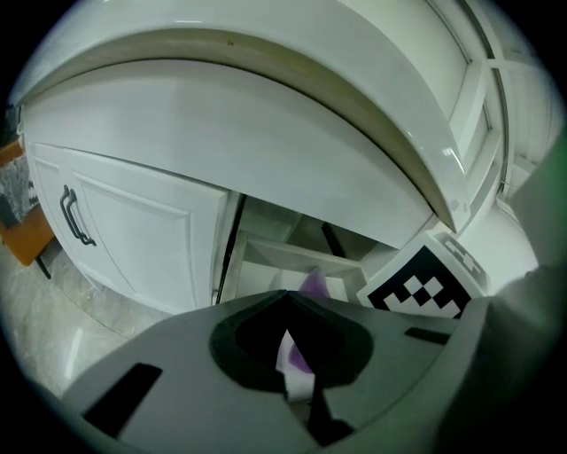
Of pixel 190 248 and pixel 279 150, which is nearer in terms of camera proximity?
pixel 279 150

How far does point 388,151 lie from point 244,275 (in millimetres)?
237

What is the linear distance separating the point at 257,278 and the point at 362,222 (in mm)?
173

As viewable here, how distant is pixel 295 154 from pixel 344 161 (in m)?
0.04

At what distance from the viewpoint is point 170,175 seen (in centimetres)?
9.1

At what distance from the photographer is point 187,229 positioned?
0.13 m

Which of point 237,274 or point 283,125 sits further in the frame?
point 237,274

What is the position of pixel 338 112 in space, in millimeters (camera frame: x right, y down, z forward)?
(38, -81, 74)

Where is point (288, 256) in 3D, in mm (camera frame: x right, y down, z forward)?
(5, 49, 209)

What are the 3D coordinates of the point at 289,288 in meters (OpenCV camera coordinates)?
(0.007, 0.107, 0.215)

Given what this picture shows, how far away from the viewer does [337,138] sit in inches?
3.44

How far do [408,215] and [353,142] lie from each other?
0.14 m

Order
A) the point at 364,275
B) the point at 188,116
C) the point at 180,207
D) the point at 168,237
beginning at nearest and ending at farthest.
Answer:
1. the point at 188,116
2. the point at 180,207
3. the point at 168,237
4. the point at 364,275

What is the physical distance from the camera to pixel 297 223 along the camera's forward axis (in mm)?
658

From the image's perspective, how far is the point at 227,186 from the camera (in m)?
0.11

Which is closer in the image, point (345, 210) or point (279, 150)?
point (279, 150)

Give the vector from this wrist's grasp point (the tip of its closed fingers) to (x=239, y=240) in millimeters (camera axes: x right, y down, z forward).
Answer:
(-68, -34, 60)

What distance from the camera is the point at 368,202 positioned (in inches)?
5.07

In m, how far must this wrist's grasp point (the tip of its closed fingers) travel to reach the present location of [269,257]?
0.10

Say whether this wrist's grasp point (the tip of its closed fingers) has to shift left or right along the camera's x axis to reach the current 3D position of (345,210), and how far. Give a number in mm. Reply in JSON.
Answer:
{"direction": "right", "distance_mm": 56}

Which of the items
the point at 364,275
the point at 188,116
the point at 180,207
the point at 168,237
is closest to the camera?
the point at 188,116

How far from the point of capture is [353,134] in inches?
3.34

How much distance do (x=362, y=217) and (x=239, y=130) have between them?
14.8 centimetres

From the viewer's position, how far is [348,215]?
0.455 feet

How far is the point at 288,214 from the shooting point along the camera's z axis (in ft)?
2.12

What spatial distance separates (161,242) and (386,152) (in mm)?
268

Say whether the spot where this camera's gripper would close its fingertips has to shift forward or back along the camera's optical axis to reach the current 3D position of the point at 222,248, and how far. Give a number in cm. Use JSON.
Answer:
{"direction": "forward", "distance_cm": 5.2}
